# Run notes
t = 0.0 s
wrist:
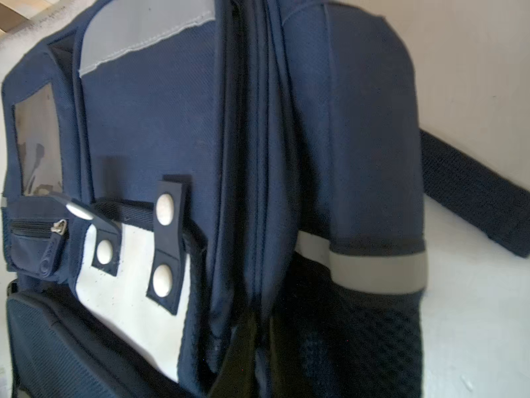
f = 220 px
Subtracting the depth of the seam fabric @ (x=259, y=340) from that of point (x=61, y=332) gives 5.6 centimetres.
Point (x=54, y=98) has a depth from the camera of 15.1 centimetres.
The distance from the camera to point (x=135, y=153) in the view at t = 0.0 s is 11.9 centimetres.
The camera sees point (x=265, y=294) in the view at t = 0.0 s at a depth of 8.6 centimetres.
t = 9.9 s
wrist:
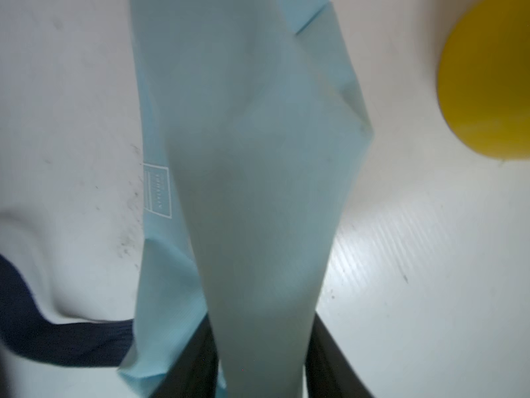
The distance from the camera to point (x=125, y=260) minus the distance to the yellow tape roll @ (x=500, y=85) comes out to 4.0 centimetres.
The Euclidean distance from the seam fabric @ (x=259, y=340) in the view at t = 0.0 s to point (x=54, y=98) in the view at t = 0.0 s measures 19.9 centimetres.
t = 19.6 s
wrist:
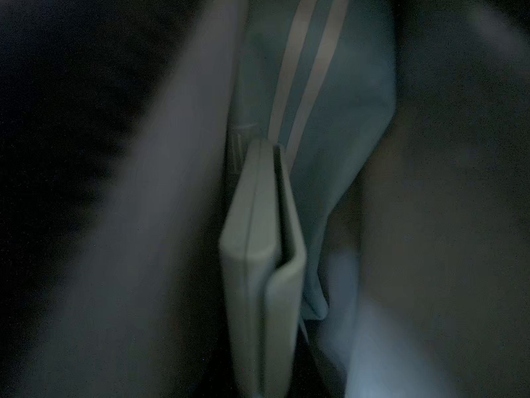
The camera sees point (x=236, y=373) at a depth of 6.4 centimetres.
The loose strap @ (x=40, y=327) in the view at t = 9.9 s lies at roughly 14.1 centimetres from the camera.
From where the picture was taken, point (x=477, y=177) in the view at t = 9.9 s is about 14.3 centimetres away.
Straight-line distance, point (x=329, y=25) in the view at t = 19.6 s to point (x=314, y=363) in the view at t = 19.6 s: 12.1 centimetres.
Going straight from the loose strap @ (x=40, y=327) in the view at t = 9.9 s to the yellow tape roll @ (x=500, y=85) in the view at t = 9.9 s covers 28.3 centimetres.
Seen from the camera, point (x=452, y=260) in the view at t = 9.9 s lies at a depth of 14.8 centimetres.
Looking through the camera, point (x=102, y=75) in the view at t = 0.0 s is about 12.8 centimetres away.
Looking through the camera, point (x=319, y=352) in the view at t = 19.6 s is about 18.6 centimetres away.
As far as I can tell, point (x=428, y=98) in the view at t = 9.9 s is 13.5 centimetres from the camera.
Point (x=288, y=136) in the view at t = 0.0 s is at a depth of 8.7 centimetres.
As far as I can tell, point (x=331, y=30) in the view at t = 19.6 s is 9.8 centimetres from the camera.
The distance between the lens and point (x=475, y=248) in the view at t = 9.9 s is 14.8 centimetres.
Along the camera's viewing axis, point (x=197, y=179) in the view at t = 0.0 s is 9.9 centimetres out.
